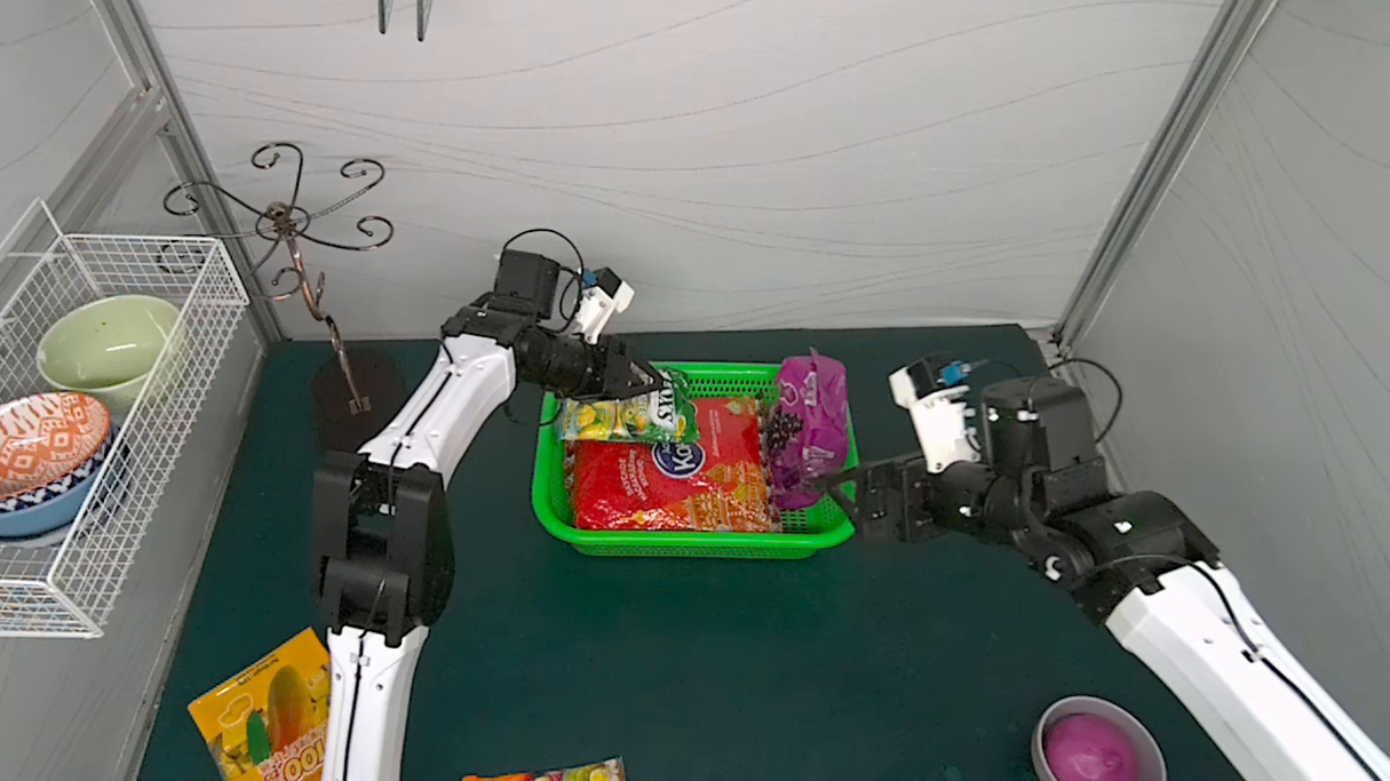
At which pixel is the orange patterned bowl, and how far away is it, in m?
(4, 447), 0.642 m
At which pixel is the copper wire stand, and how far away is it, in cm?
(279, 223), 90.4 cm
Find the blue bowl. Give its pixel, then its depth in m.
(47, 505), 0.582 m
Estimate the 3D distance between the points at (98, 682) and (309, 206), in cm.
54.2
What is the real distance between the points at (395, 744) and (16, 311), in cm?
48.9
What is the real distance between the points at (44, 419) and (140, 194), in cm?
36.4
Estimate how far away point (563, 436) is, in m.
0.98
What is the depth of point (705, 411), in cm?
103.1
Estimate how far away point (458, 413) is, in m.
0.68
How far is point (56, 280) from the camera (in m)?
0.76
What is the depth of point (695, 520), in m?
0.94
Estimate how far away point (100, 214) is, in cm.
83.6
